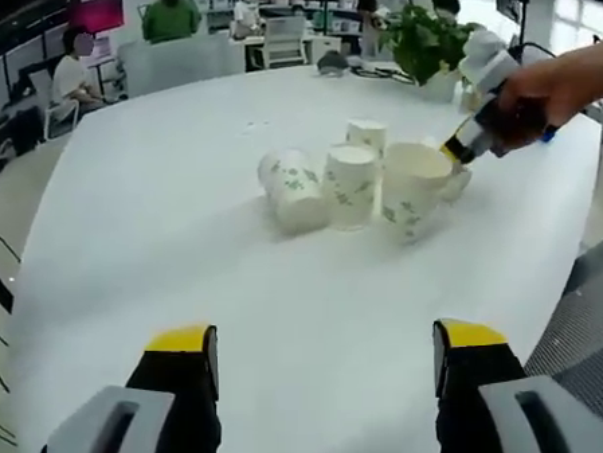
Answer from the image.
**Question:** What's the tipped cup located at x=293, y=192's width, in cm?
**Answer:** Roughly 6.3 cm

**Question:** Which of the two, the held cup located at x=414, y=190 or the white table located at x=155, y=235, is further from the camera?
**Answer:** The white table

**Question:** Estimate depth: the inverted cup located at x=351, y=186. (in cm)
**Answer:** Roughly 30.5 cm

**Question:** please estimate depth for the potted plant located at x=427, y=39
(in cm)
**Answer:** Roughly 68.2 cm

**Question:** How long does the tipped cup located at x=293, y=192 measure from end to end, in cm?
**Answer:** Roughly 9.9 cm

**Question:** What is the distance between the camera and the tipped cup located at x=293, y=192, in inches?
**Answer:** Roughly 11.9 in

